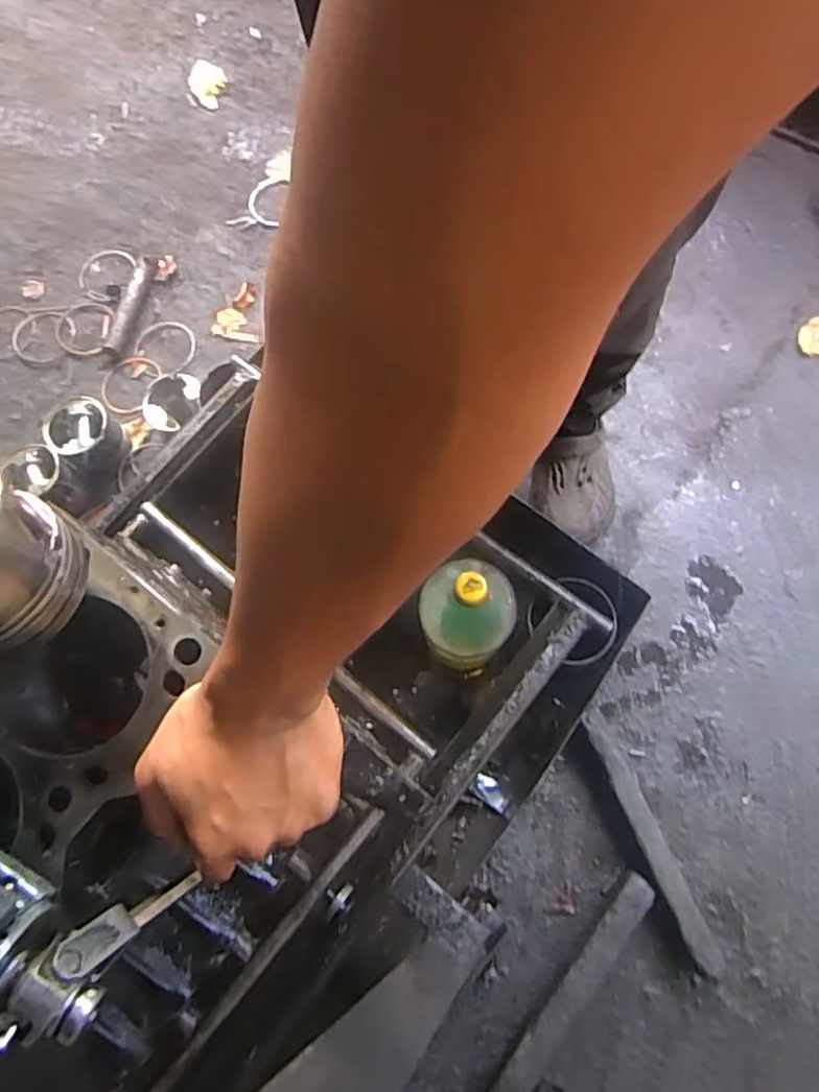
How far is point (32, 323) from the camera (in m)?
1.102
